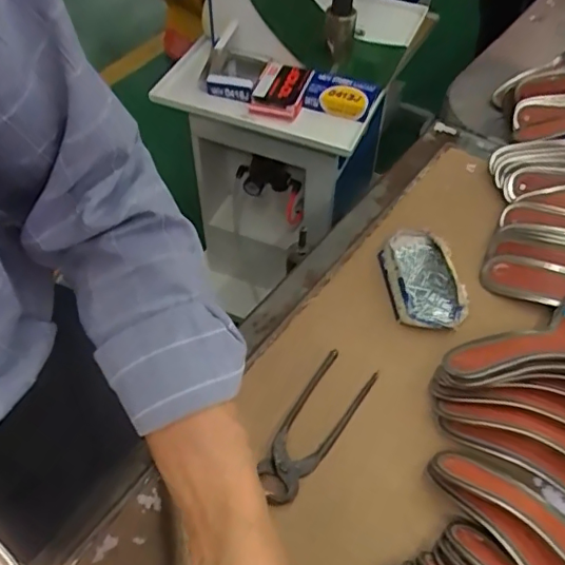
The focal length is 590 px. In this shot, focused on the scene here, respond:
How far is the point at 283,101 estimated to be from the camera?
100.8 centimetres

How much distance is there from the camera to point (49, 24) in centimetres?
29.5

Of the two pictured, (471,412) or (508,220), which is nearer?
(471,412)

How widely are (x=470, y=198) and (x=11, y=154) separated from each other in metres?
0.59

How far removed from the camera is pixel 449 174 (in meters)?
0.79

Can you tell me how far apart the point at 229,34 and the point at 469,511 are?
2.787 feet

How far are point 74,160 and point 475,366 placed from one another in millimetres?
411

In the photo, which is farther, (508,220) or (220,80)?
(220,80)

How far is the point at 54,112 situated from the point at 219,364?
0.16 meters

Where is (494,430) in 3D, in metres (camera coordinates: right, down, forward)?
(0.194, 0.135, 0.542)

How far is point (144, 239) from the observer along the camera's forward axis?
343 millimetres

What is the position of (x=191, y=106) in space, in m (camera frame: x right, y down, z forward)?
(-0.170, -0.327, 1.106)

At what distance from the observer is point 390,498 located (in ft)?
1.77

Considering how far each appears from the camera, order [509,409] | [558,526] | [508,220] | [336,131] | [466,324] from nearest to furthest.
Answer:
[558,526] < [509,409] < [466,324] < [508,220] < [336,131]

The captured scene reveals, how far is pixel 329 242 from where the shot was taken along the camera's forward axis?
711 mm

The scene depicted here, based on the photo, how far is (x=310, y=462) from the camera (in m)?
0.55

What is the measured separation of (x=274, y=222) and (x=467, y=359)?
80.8 cm

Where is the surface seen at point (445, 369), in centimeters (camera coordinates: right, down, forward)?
(15.8, 8.4, 57.6)

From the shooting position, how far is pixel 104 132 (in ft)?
1.06

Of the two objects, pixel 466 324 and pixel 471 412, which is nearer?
pixel 471 412

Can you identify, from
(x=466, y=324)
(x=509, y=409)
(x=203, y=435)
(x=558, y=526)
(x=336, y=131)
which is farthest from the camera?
(x=336, y=131)

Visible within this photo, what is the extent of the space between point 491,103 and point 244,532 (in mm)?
738

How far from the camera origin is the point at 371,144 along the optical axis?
1282mm
